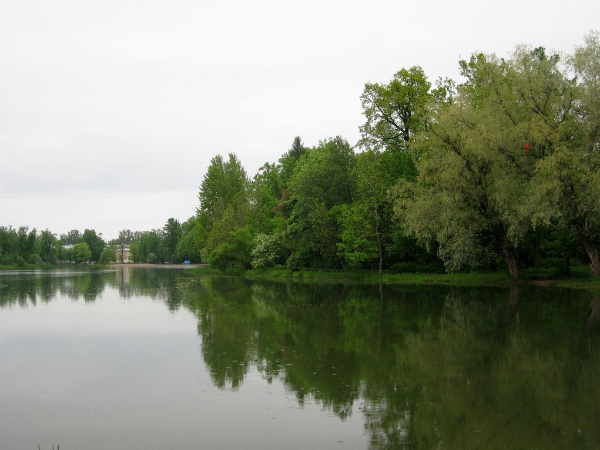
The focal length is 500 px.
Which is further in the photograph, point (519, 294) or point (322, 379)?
point (519, 294)

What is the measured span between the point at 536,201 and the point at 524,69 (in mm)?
8330

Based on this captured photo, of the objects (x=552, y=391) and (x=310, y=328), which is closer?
(x=552, y=391)

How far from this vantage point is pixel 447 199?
31.7 metres

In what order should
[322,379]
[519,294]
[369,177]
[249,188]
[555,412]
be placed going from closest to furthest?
[555,412]
[322,379]
[519,294]
[369,177]
[249,188]

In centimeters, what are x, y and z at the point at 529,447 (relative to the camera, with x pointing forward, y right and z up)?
(672, 312, -302)

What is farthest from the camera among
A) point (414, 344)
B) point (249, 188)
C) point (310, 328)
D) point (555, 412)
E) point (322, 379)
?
point (249, 188)

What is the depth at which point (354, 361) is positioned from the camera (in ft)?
39.2

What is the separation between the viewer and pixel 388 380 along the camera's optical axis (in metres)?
10.2

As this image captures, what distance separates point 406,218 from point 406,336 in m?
19.4

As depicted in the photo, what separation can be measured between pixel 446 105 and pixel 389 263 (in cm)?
1675

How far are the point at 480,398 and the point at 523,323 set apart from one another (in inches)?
378

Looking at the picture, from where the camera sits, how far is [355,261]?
4438 centimetres

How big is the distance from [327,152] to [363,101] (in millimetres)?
15594

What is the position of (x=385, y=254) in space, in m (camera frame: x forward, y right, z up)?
(45.80, 7.86, -2.66)

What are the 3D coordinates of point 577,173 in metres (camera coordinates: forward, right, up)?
(27.92, 15.72, 2.91)

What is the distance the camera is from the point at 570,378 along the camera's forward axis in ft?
33.2

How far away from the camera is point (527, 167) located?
30.9 meters

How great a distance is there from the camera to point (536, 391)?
9.23 meters

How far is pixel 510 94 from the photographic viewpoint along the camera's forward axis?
30.4 metres

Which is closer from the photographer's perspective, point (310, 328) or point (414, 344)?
point (414, 344)

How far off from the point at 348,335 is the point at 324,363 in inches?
155

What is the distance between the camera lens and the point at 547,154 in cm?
2888
